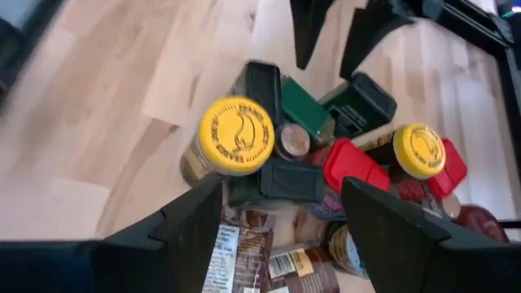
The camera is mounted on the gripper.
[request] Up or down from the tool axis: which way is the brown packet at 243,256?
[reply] down
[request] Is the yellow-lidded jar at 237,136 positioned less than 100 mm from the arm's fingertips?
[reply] yes
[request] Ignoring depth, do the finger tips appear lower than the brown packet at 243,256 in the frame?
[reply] no
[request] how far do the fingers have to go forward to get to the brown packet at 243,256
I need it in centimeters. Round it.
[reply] 9 cm
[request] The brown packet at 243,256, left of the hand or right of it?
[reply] left
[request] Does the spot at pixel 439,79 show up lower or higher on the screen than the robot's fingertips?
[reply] higher
